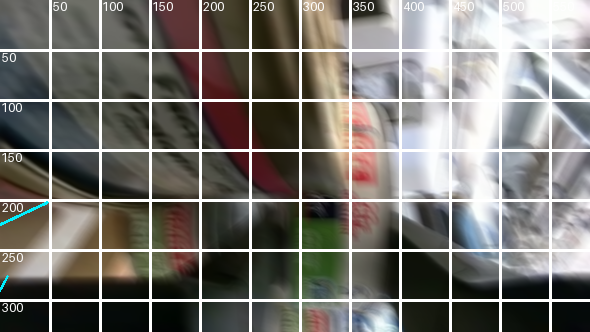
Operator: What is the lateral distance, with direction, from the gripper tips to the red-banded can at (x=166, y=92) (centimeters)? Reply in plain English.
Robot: I'd say 2.9 cm to the left.
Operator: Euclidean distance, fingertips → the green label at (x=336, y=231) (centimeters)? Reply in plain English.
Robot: roughly 2.7 cm
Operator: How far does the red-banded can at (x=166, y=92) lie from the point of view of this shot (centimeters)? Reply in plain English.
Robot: Estimated at 4.2 cm.
